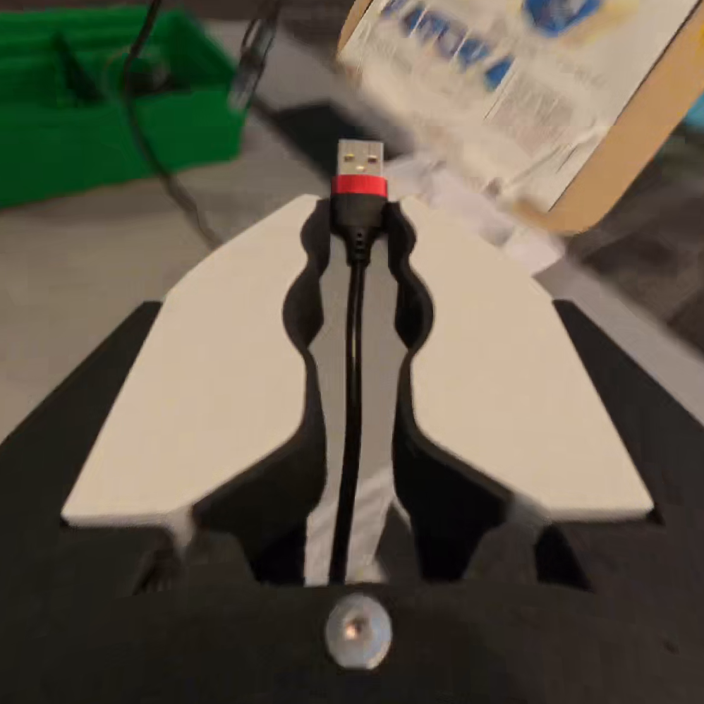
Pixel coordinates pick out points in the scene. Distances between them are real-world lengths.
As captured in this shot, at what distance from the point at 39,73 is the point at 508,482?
74.2 cm

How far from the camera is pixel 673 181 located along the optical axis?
2.272 meters

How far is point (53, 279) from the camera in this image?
48.6 centimetres

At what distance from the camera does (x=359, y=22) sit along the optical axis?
52.7cm

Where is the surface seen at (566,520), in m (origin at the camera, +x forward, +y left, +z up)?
(0.068, -0.024, -0.017)

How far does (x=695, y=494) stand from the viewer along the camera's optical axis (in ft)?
0.228

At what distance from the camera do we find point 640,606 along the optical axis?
6.1cm

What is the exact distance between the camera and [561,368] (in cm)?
8.4

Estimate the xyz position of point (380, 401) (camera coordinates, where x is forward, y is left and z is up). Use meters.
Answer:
(0.472, -0.024, -0.032)

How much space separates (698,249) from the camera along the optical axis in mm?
1972

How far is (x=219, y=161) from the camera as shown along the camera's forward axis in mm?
622

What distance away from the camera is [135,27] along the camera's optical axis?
0.631 m

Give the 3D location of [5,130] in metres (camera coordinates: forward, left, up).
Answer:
(0.455, 0.291, 0.190)

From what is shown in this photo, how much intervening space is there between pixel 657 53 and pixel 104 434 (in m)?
0.433
